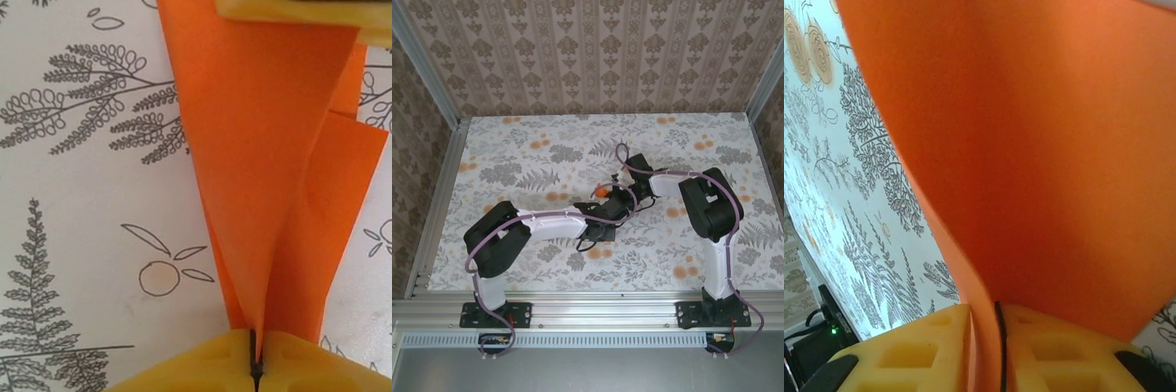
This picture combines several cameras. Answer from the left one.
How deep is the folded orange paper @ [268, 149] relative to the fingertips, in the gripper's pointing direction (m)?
~0.011 m
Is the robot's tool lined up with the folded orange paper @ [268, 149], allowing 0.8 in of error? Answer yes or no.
no
